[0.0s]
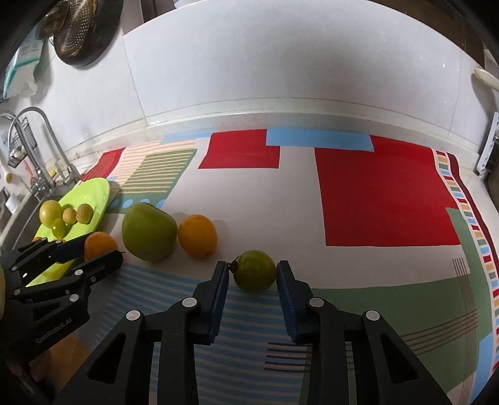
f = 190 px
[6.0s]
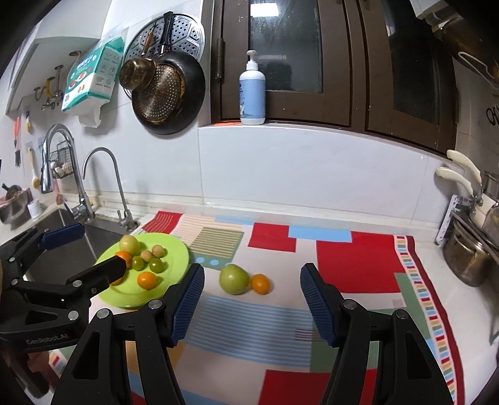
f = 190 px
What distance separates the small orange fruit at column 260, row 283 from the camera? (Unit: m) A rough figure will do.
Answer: About 0.30 m
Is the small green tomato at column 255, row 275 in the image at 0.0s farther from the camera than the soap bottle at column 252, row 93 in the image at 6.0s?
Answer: No
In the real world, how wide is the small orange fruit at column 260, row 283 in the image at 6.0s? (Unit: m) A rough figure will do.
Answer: About 0.04 m
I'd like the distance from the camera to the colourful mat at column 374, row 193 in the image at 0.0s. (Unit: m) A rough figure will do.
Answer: About 0.18 m
